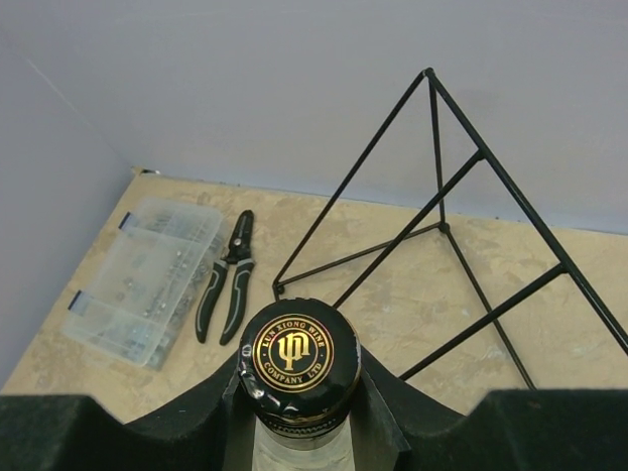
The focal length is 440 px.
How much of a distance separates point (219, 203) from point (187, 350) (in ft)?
0.676

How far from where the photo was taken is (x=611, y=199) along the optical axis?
0.398m

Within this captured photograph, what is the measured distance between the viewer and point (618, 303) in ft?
1.266

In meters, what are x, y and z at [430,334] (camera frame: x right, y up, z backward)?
(0.112, -0.095, -0.421)

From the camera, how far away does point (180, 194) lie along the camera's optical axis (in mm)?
633

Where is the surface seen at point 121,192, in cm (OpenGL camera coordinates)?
(-31.4, 7.0, -70.8)

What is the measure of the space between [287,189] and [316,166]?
0.236ft

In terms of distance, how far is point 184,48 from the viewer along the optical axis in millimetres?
436

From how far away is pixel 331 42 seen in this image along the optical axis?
369 millimetres

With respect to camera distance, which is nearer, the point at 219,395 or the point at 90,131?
the point at 219,395

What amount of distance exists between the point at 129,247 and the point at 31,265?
162 mm

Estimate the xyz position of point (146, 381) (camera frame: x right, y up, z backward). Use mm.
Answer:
(-189, -165, -488)

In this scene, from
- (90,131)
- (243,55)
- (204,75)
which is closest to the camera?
(243,55)

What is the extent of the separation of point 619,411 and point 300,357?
0.226 ft

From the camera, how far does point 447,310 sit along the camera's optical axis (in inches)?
16.89

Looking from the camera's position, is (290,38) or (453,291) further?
(453,291)

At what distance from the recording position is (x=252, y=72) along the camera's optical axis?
0.431m

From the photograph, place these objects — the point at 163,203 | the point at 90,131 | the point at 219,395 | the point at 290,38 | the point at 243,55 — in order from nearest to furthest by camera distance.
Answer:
the point at 219,395
the point at 290,38
the point at 243,55
the point at 163,203
the point at 90,131

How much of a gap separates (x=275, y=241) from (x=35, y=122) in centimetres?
36.0

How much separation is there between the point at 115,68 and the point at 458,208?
16.55 inches

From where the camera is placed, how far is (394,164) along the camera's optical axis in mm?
466

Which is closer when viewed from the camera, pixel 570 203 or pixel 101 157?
pixel 570 203

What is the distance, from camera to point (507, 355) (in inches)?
15.36
